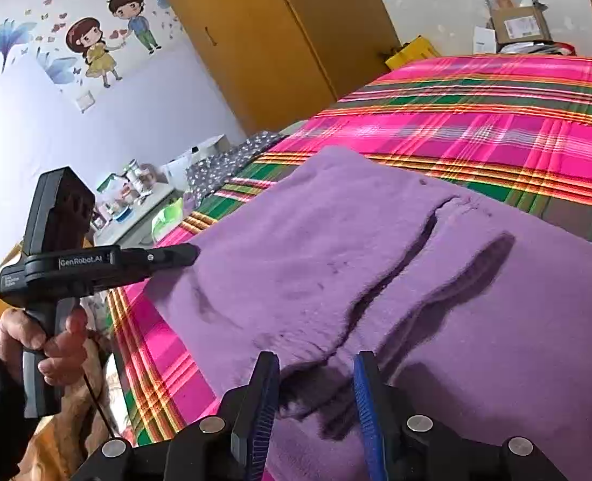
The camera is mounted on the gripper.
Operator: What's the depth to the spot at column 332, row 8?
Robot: I'd estimate 107.9 cm.
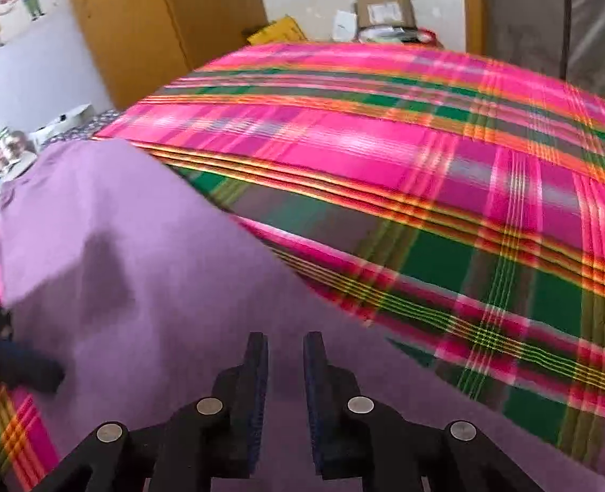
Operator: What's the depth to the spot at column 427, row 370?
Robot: I'd estimate 12.5 cm.
